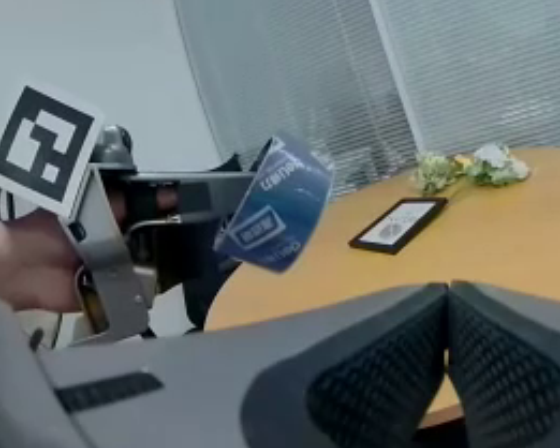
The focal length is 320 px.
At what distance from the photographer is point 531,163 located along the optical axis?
0.662m

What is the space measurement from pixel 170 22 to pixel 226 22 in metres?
0.393

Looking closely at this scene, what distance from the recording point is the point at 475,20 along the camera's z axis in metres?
0.783

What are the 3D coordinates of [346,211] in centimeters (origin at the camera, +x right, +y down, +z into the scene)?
(20.2, -3.6, 103.8)

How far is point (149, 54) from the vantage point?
159.8cm

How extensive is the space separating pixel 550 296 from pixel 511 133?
0.829 meters

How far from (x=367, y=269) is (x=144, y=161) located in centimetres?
129.2

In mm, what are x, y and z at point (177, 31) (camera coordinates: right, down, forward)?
(-636, -970, 1688)

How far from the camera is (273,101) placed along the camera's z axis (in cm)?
149.1

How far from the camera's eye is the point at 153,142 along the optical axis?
5.360 ft

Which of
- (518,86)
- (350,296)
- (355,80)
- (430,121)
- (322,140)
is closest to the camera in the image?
(350,296)

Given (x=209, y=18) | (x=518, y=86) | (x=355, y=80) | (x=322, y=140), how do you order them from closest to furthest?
(x=518, y=86) → (x=355, y=80) → (x=322, y=140) → (x=209, y=18)

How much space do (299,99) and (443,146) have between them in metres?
0.669

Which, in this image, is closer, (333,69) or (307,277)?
(307,277)

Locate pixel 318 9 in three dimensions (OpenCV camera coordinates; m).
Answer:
(0.088, -0.842, 1.149)

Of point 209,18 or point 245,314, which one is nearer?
point 245,314

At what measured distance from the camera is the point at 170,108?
1692 millimetres

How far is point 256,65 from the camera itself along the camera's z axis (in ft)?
4.820

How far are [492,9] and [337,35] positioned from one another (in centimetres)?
62.1

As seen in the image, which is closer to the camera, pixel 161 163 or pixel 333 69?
pixel 333 69

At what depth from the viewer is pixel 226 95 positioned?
65.65 inches

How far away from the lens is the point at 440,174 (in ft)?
2.694

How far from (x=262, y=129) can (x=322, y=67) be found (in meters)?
0.463
